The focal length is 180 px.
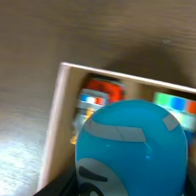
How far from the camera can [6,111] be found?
1.277 ft

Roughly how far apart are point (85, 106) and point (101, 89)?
0.035 metres

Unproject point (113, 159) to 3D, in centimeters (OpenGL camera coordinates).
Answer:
(0.6, -2.3, -6.7)

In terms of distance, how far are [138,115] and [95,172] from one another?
28 millimetres

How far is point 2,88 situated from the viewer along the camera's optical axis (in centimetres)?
39.2

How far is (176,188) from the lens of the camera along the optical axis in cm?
6.2

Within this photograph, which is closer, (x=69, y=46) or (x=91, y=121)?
(x=91, y=121)

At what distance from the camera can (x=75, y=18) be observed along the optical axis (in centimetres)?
33.4

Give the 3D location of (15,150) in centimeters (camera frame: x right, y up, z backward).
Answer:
(-16.4, -10.6, -38.3)

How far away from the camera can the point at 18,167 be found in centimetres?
38.1

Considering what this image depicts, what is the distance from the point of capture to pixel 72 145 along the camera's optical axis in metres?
0.289

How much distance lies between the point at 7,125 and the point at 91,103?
231mm

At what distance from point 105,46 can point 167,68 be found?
114 millimetres

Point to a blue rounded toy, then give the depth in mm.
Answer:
[132, 144], 67 mm

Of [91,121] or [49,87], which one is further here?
[49,87]

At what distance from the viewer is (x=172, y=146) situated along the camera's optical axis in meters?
0.066

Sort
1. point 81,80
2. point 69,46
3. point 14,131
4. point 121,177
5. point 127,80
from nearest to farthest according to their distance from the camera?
point 121,177 < point 81,80 < point 127,80 < point 69,46 < point 14,131

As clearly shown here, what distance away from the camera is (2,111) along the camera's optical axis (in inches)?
15.49
